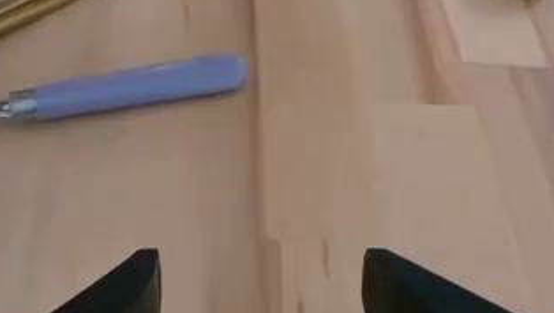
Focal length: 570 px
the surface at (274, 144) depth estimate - 22.3 centimetres
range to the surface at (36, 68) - 22.6 centimetres
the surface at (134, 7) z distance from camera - 25.3 centimetres
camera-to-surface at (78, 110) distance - 21.2 centimetres
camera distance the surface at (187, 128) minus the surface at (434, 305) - 13.8 centimetres
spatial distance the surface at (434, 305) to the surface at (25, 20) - 21.8 centimetres
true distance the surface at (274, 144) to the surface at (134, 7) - 9.3 centimetres
